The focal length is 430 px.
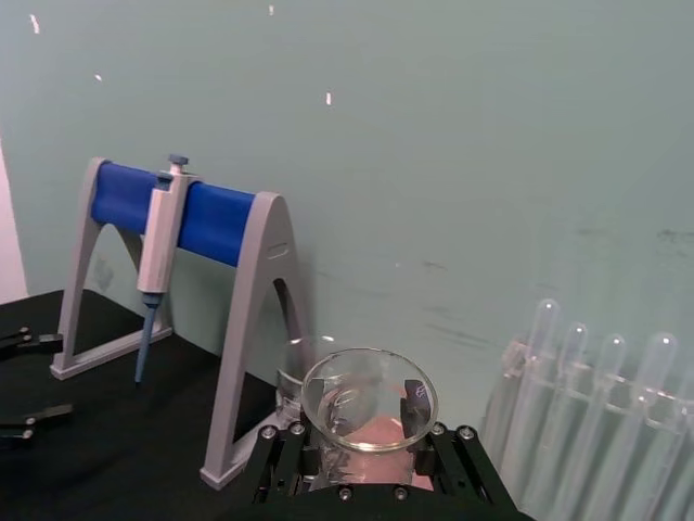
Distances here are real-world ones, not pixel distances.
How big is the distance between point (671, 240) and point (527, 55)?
0.17 m

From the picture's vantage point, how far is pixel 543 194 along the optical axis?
1.092 ft

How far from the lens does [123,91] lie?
613 millimetres

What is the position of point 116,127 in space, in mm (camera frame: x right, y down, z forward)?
(-345, -202, 642)

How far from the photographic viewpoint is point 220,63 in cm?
49.4

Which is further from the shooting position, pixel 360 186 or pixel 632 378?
pixel 360 186

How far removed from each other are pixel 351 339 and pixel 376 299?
2.43 inches

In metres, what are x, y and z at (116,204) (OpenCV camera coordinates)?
(-0.264, -0.065, 0.492)

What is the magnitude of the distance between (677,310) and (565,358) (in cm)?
8.4

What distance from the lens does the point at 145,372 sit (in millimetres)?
567

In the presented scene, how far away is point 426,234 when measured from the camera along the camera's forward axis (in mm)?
397

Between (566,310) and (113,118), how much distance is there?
660mm

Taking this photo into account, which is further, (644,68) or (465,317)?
(465,317)

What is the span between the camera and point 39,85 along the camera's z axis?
74.4 cm

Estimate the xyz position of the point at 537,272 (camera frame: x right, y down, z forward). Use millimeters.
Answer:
(158, 10, 348)

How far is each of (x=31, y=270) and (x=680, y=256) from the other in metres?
1.15

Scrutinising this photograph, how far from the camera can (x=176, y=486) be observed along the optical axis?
1.314 feet

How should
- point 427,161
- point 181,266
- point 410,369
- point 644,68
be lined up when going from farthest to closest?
point 181,266 > point 427,161 > point 644,68 > point 410,369

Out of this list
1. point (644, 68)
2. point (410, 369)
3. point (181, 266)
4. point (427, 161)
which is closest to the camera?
point (410, 369)

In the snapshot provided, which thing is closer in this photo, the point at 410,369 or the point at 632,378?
the point at 410,369

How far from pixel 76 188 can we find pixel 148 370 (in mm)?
392

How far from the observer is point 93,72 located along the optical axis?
25.34 inches

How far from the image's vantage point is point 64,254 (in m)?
0.84
